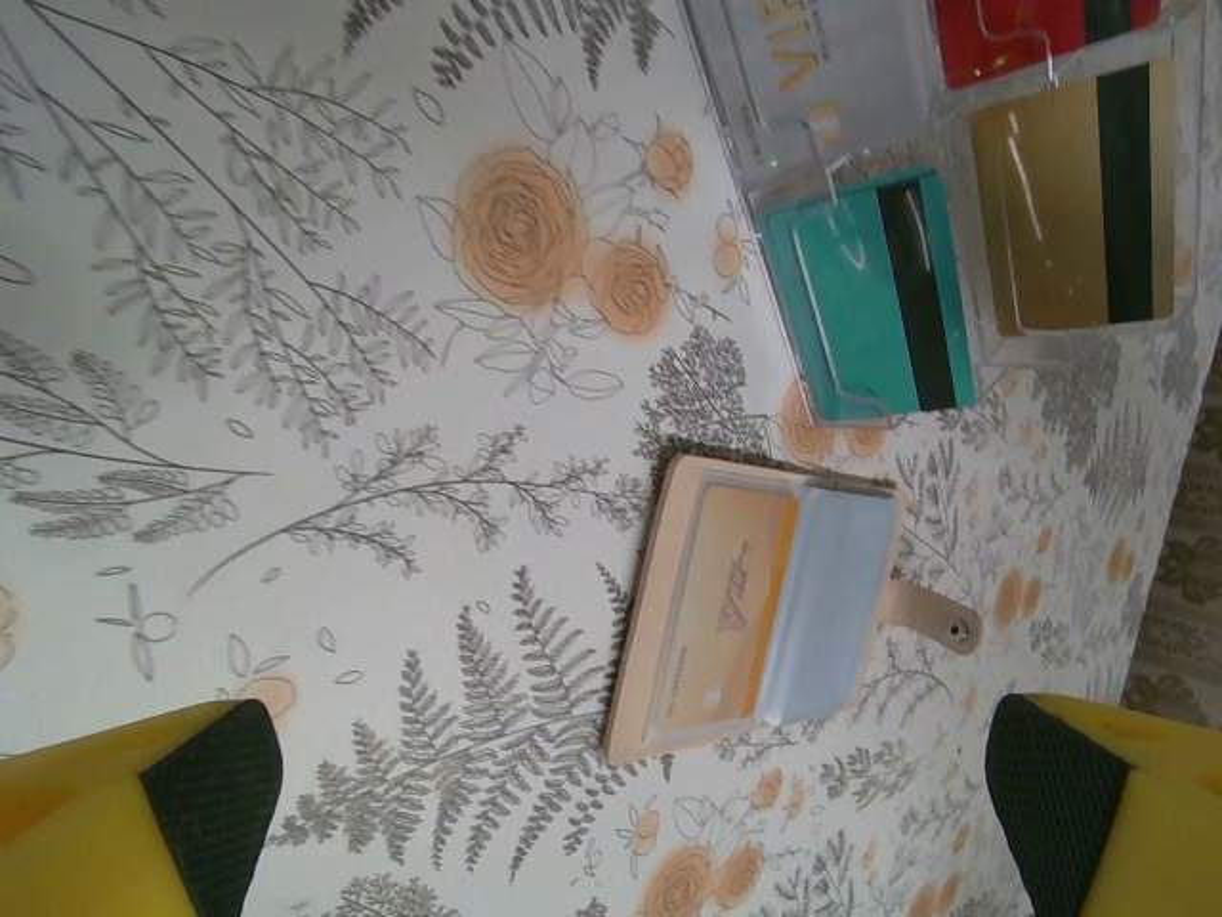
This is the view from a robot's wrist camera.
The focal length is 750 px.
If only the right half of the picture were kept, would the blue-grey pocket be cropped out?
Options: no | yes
no
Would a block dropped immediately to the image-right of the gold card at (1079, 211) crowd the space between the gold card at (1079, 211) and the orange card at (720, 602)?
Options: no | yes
no
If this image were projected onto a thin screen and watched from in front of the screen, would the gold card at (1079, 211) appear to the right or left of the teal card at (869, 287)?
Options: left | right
right
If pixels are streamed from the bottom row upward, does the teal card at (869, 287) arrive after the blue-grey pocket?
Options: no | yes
yes
